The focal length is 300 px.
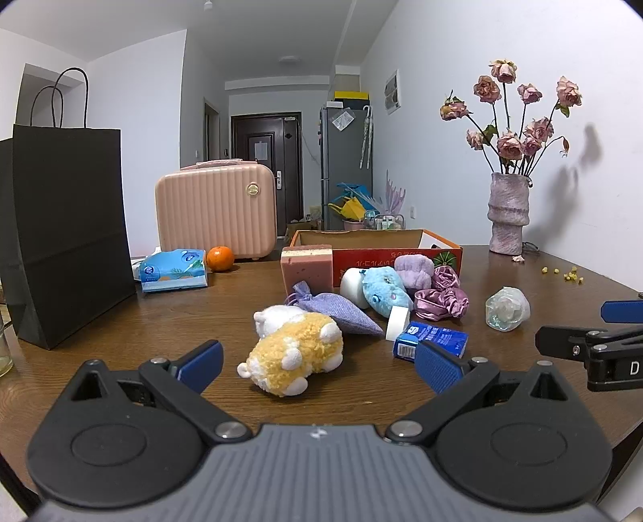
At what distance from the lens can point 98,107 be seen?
221.9cm

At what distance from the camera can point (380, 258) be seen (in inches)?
20.65

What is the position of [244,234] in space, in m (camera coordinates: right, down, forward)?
(-0.181, -0.082, 0.701)

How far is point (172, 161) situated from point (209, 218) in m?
2.37

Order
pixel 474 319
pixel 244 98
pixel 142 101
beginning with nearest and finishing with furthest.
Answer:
pixel 474 319
pixel 142 101
pixel 244 98

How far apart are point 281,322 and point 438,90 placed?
5.769 feet

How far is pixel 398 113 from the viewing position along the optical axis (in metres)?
2.17

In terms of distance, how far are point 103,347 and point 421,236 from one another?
71.9 cm

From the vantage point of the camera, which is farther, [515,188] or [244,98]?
[244,98]

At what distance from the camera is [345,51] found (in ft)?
9.50

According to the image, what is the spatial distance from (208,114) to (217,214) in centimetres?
368.0

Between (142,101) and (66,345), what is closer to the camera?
(66,345)

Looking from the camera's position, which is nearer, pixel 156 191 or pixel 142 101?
pixel 156 191

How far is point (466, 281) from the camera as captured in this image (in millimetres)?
558

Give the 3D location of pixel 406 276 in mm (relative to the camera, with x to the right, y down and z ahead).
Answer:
(131, 11, 442)

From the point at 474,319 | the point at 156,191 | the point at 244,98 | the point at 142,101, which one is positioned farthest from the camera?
the point at 244,98

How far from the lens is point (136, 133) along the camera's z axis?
7.809 ft

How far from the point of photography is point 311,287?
1.397 feet

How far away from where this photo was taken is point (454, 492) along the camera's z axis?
0.125 feet

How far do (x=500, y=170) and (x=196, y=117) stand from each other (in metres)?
3.13

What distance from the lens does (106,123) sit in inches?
90.17

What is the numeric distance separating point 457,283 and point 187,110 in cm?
316.2

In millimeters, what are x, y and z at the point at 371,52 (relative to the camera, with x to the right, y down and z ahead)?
(570, -2385, 2655)
